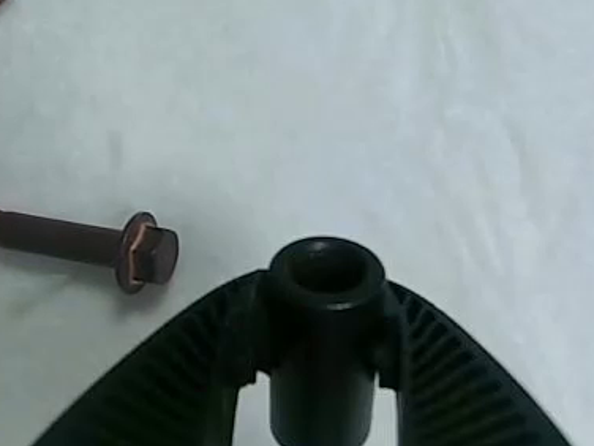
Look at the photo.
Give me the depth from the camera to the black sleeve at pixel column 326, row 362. approx. 12.5 centimetres
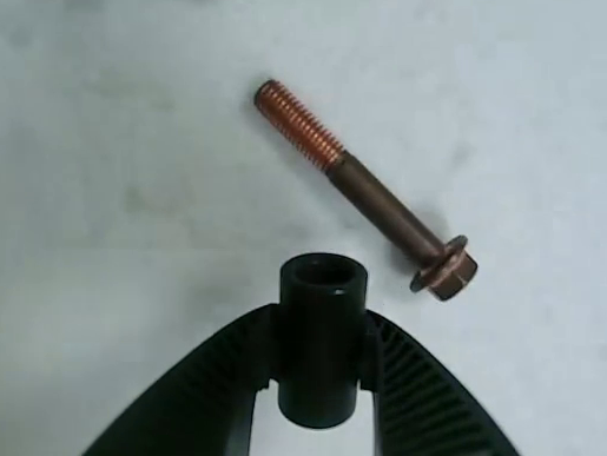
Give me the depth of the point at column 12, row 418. approx. 15.3 centimetres
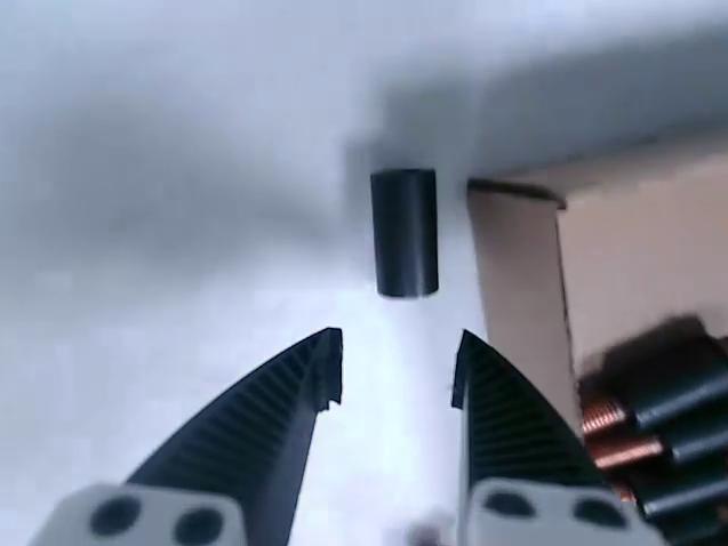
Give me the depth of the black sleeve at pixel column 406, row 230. approx. 13.4 centimetres
